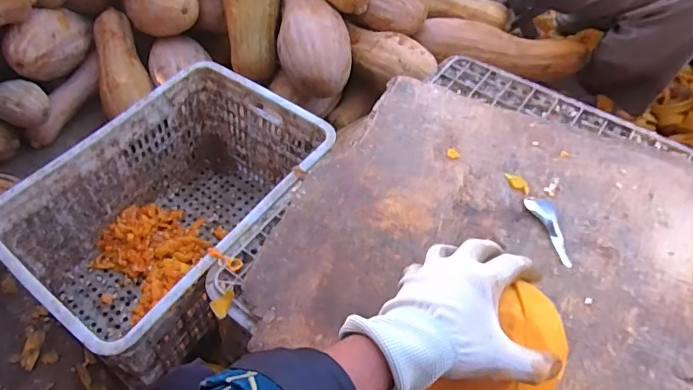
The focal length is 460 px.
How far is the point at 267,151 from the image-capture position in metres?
0.965

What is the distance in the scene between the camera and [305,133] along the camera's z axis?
2.832 feet

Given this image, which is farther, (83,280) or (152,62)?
(152,62)

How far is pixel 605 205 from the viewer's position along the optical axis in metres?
0.760

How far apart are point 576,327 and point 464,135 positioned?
331 mm

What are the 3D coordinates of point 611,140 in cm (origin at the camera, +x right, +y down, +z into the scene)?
(42.4, -9.0, 85.4)

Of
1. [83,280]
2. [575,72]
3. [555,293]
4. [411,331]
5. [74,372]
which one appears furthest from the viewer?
[575,72]

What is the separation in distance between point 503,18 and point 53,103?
3.644 ft

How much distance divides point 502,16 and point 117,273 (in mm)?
1070

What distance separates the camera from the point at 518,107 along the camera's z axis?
89.9cm

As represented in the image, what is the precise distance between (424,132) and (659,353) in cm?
41.8

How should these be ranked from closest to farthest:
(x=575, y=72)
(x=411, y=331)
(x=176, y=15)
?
(x=411, y=331) → (x=176, y=15) → (x=575, y=72)

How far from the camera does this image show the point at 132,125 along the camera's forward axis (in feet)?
2.613

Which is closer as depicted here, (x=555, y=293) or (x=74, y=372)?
(x=555, y=293)

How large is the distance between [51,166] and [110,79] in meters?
0.402

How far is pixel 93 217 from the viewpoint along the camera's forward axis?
824 mm

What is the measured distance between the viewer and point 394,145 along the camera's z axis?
30.83 inches

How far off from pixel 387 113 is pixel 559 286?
369mm

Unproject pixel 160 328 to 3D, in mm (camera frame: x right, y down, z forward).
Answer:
(-267, 191, 628)

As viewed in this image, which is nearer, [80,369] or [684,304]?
[684,304]

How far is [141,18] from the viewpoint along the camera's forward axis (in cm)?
102.1

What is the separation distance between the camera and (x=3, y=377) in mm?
743

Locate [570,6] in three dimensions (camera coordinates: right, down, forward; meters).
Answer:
(0.480, -0.419, 1.128)
